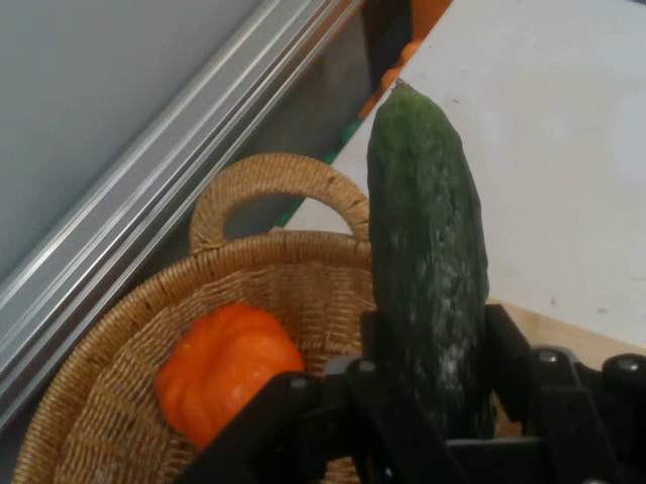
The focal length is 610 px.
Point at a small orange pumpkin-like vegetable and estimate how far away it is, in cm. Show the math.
Location: (228, 368)
Endpoints: (161, 413), (280, 322)
Apparent span = sqrt((280 - 161)**2 + (413 - 322)**2) = 150 px
True span ~ 8.0 cm
Distance from the camera = focal length * true span / apparent span = 610 * 8.0 / 150 = 32.5 cm
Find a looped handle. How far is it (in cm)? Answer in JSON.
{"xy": [275, 192], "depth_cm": 33.6}
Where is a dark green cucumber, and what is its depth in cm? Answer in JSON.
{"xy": [430, 262], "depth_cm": 16.2}
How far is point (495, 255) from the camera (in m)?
0.429
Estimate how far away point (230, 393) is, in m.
0.311
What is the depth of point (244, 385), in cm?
31.2
